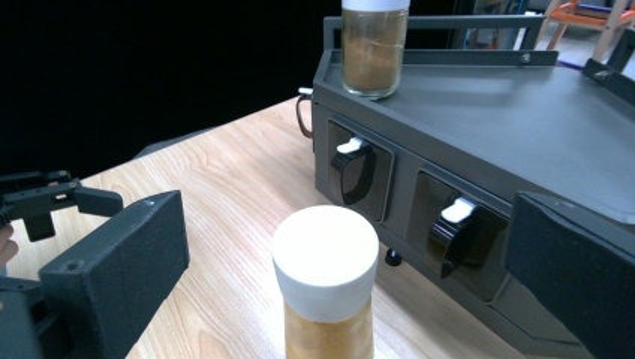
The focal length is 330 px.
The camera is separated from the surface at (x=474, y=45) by 1981 millimeters.
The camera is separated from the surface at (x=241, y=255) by 345 millimeters.
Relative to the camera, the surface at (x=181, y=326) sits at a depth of 281 millimeters.
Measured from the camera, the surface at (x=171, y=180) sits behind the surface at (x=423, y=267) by 165 millimeters.
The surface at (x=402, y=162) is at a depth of 254 millimeters.
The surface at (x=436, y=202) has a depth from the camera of 235 millimeters.
